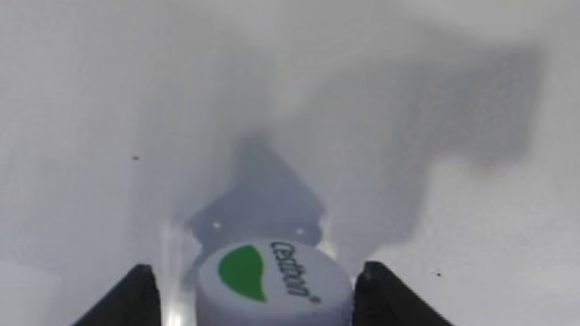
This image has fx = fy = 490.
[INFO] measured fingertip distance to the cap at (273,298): 3 centimetres
